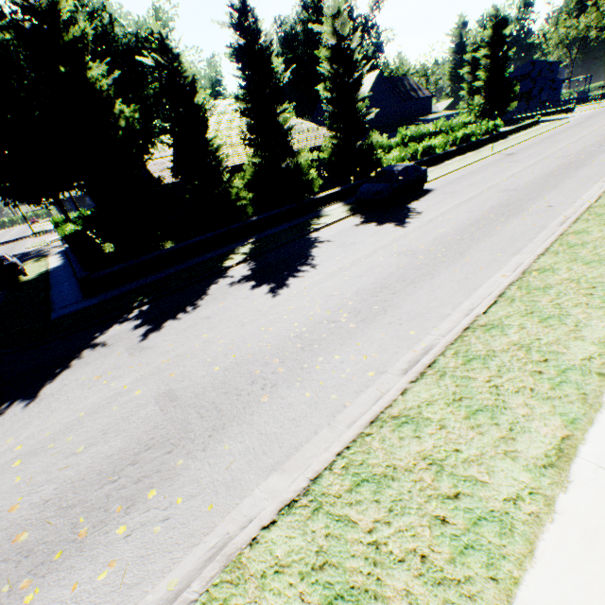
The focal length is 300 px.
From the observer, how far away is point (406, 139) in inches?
1335

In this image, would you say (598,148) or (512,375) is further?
(598,148)

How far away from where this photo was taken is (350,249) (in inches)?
435

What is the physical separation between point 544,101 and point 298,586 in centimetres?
8854

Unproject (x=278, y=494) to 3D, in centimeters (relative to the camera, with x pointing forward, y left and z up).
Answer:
(366, 29, -233)

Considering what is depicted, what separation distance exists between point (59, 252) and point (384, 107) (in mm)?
48376

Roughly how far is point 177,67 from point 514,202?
49.0 ft

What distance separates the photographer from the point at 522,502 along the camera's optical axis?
2980 mm

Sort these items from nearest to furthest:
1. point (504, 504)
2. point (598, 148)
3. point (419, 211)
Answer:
point (504, 504) → point (419, 211) → point (598, 148)

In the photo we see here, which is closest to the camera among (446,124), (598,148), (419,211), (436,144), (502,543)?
(502,543)

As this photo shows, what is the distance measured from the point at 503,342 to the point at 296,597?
4540 mm

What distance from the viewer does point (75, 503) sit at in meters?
4.10

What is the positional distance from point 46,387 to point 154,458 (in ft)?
14.2

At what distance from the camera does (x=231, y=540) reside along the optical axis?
3330 mm

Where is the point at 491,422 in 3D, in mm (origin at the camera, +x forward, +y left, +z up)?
(3801, -2370, -1502)

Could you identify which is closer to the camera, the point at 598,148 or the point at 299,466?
the point at 299,466

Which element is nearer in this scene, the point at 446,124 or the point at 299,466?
the point at 299,466

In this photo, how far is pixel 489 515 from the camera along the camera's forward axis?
116 inches

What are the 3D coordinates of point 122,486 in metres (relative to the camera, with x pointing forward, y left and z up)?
(4.20, 2.50, -2.55)

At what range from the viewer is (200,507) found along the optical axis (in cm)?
372

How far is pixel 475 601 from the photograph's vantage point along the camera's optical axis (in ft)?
8.03

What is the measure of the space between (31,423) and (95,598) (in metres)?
4.23

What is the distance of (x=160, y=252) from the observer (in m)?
13.5
